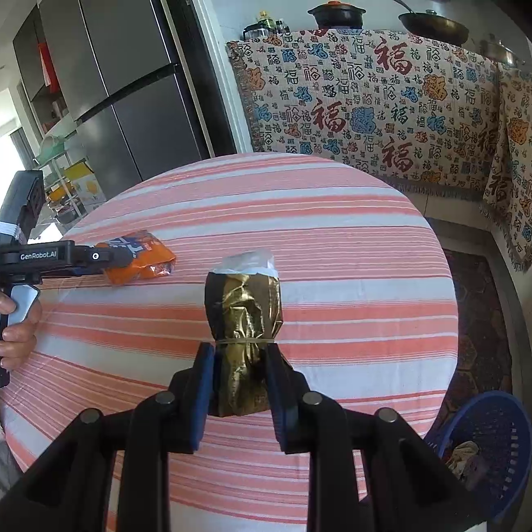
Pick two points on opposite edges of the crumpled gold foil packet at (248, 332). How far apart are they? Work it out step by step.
Physical size ≈ 3.1 cm
Edge pixels: (212, 334), (278, 331)
Size in the image = √((278 − 212)² + (334 − 331)²) = 66 px
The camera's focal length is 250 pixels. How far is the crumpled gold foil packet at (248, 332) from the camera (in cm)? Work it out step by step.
Depth = focal length × physical size ÷ size in the image = 250 × 3.1 ÷ 66 = 11.7 cm
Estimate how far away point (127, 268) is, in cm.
18.7
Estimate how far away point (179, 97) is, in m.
0.71
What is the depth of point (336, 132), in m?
0.66
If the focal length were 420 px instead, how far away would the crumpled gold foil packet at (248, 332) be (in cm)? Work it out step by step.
Depth = focal length × physical size ÷ size in the image = 420 × 3.1 ÷ 66 = 19.7 cm
